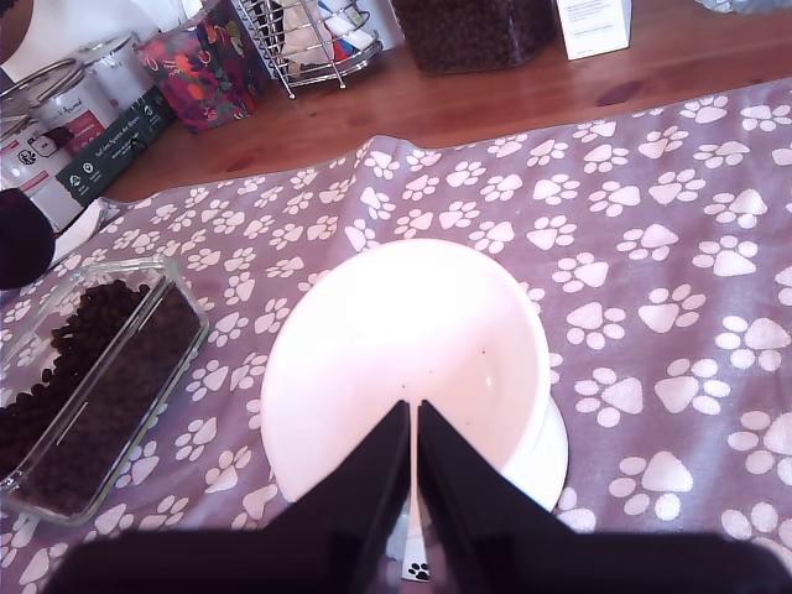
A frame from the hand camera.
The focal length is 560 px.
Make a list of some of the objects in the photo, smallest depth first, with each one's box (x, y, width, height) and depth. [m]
- white bowl: [261, 240, 300, 261]; 0.270 m
- coffee beans: [0, 281, 200, 236]; 0.326 m
- paw print tablecloth: [0, 80, 792, 514]; 0.327 m
- container of brown beans: [0, 257, 209, 268]; 0.334 m
- container of brown beans: [391, 0, 165, 74]; 0.571 m
- metal-lidded jar: [0, 115, 83, 115]; 0.665 m
- metal wire basket: [233, 0, 149, 99]; 0.677 m
- colorful patterned bag: [136, 0, 134, 134]; 0.696 m
- metal-lidded jar: [32, 58, 87, 97]; 0.711 m
- dark green box: [56, 87, 120, 120]; 0.729 m
- metal-lidded jar: [73, 33, 82, 78]; 0.765 m

